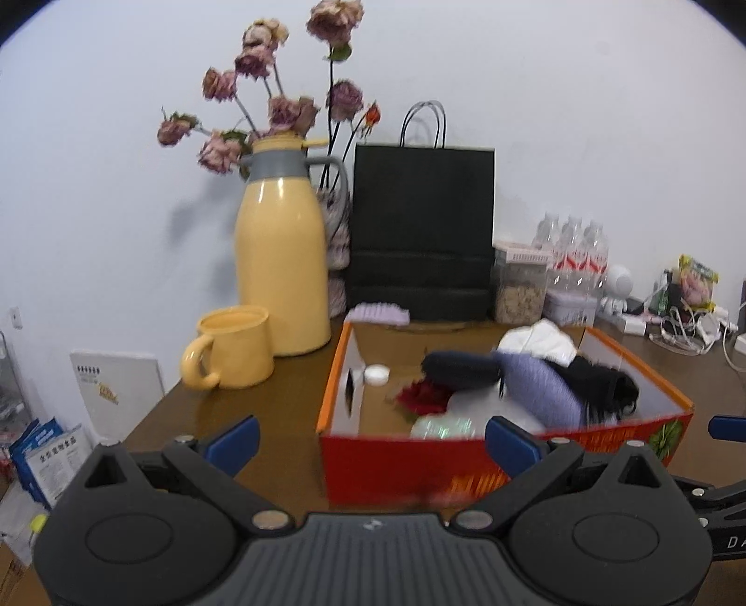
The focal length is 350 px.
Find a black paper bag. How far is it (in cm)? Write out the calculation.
Position in the image: (422, 233)
Opposite edges: (349, 230), (492, 237)
Size in the image = sqrt((492 - 349)^2 + (237 - 230)^2) = 143 px
Physical size ≈ 25.8 cm
Distance from the camera = focal length * physical size / size in the image = 350 * 25.8 / 143 = 63.1 cm
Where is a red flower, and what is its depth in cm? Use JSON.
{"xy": [422, 396], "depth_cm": 32.8}
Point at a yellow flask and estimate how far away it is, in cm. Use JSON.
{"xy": [280, 261], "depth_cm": 45.1}
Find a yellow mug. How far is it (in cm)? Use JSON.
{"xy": [233, 347], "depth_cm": 38.5}
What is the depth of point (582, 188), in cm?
64.0
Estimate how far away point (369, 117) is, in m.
0.426
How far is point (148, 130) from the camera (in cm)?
61.4
